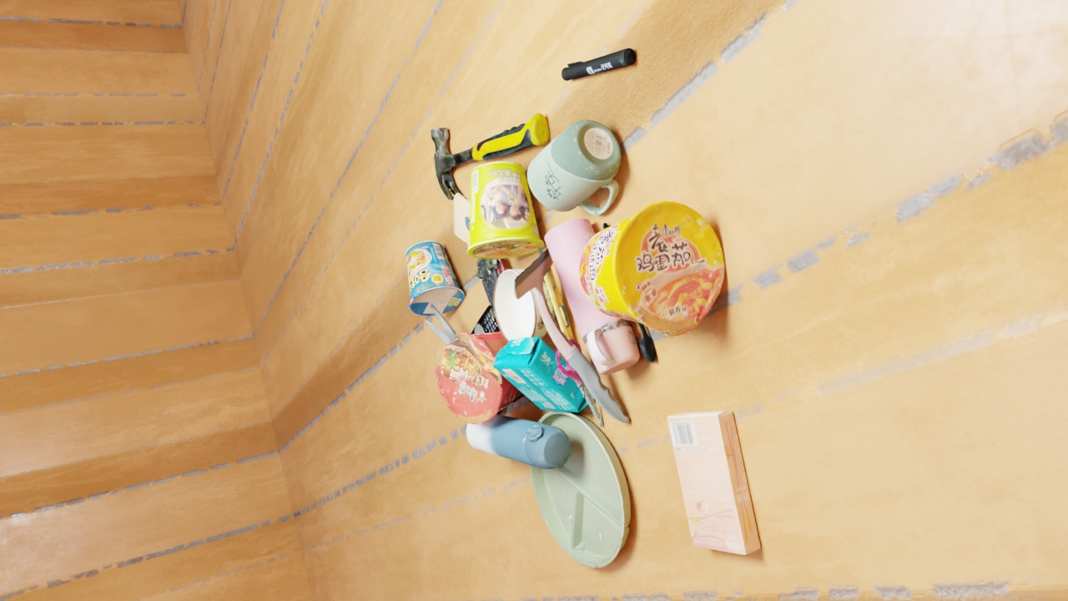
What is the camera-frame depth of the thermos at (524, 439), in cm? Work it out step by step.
Opposite edges: (465, 428), (571, 452)
Physical size parallel to the image plane ~ 16.3 cm
Size in the image = sqrt((571 - 465)**2 + (452 - 428)**2) = 109 px
Focal length ~ 770 px
Distance from the camera = focal length * physical size / size in the image = 770 * 16.3 / 109 = 115.1 cm
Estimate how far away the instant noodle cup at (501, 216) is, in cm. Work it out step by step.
Opposite edges: (506, 161), (506, 258)
Physical size parallel to the image plane ~ 14.1 cm
Size in the image = 258 - 161 = 97 px
Distance from the camera = focal length * physical size / size in the image = 770 * 14.1 / 97 = 111.9 cm
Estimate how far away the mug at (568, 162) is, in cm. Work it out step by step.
Opposite edges: (588, 119), (589, 213)
Physical size parallel to the image plane ~ 11.8 cm
Size in the image = sqrt((589 - 588)**2 + (213 - 119)**2) = 94 px
Distance from the camera = focal length * physical size / size in the image = 770 * 11.8 / 94 = 96.7 cm
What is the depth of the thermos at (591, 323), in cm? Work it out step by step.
Opposite edges: (566, 220), (618, 371)
Physical size parallel to the image plane ~ 20.3 cm
Size in the image = sqrt((618 - 566)**2 + (371 - 220)**2) = 160 px
Distance from the camera = focal length * physical size / size in the image = 770 * 20.3 / 160 = 97.7 cm
